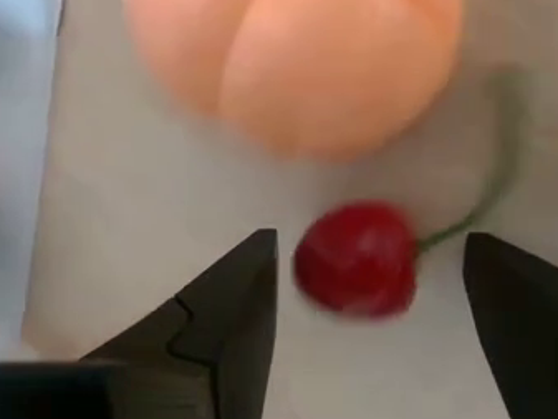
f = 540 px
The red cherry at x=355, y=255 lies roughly 0.003 metres from the fingertips.
